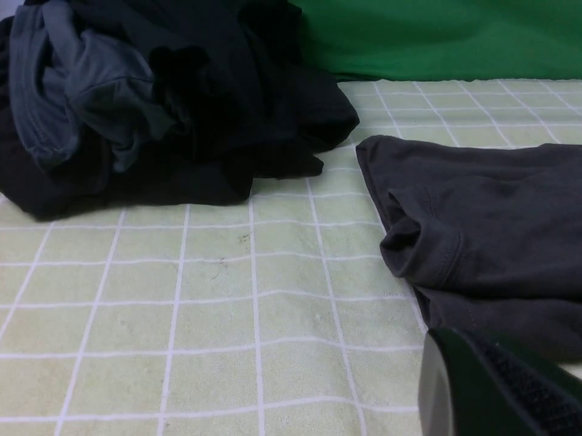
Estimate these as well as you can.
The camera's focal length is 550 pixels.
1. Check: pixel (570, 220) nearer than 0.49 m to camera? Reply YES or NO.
YES.
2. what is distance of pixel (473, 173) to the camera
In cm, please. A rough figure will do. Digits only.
44
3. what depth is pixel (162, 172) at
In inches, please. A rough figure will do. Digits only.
16
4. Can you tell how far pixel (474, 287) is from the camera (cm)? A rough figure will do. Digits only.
30
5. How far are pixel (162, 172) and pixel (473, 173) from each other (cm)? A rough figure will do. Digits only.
24
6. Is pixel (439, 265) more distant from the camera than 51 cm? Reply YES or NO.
NO.
